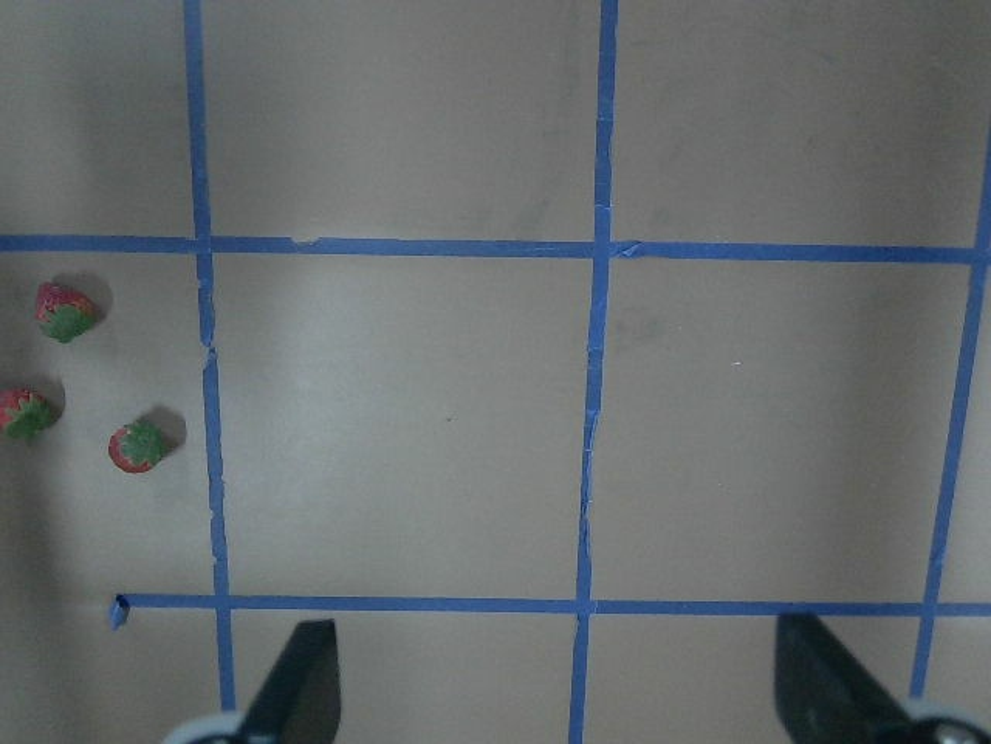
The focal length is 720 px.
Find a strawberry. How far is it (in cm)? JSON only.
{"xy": [64, 310], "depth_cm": 42.1}
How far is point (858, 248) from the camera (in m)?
0.444
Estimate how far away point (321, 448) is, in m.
0.466
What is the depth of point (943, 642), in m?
0.495
